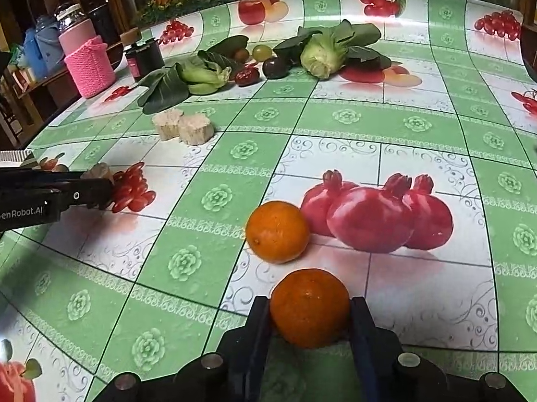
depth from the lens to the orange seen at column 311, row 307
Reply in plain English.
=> The camera sees the orange seen at column 311, row 307 at a depth of 10 cm.
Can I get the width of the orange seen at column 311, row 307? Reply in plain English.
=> The span of the orange seen at column 311, row 307 from edge to edge is 3 cm.
